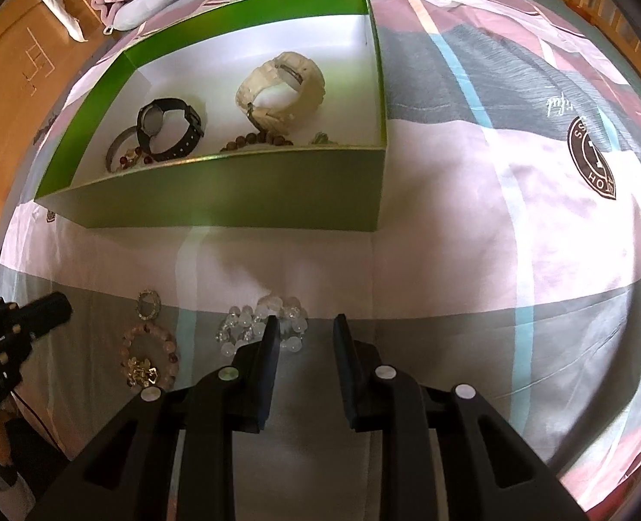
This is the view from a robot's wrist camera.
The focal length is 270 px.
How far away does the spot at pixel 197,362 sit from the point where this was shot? around 141 mm
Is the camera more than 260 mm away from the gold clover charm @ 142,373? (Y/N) N
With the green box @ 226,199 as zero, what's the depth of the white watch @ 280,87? around 68 mm
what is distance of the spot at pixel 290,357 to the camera around 136 mm
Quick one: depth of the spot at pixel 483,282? around 130 mm
